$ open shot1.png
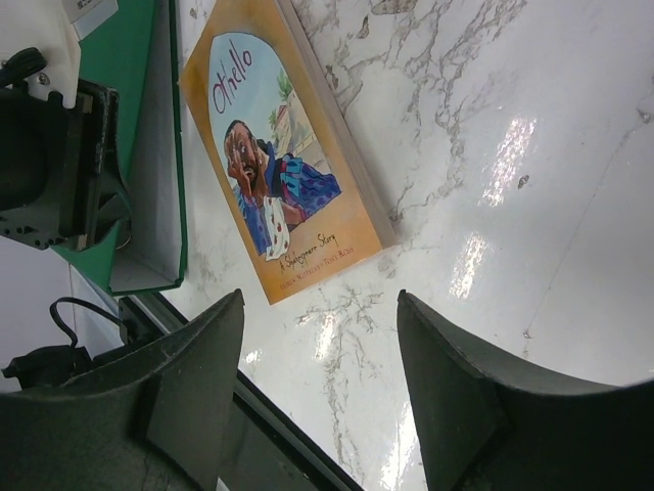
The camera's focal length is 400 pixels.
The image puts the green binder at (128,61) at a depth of 32.0 cm.
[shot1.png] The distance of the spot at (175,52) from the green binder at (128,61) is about 3.8 cm.
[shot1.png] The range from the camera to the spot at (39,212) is 22.0 cm.
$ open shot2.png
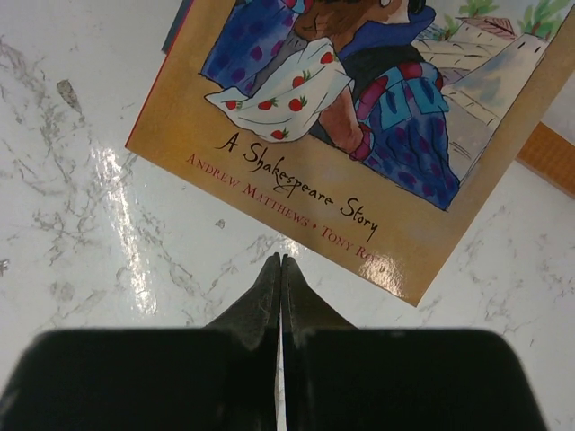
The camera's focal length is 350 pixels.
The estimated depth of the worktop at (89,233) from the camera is 18.7 cm.
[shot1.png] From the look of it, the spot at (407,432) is 24.5 cm from the camera.
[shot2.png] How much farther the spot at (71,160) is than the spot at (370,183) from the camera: 4.1 cm.
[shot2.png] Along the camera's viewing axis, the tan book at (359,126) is 12.9 cm out.
